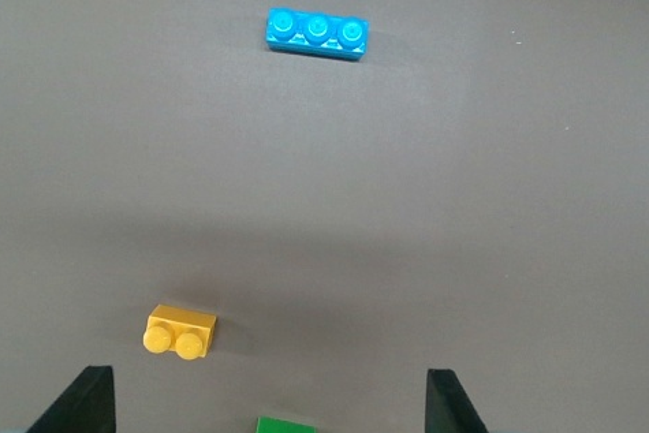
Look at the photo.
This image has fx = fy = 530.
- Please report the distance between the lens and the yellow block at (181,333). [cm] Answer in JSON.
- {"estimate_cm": 51.6}
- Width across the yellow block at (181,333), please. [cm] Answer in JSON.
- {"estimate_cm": 6.4}
